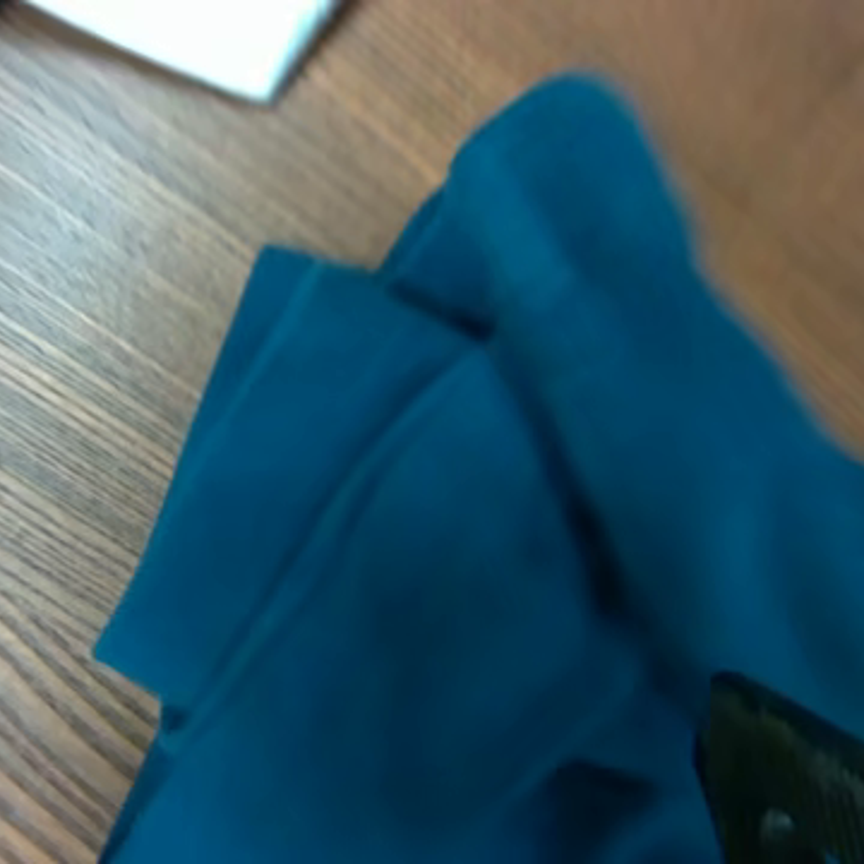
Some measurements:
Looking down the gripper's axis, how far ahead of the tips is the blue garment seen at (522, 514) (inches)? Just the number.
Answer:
3.0
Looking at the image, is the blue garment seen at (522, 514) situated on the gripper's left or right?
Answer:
right
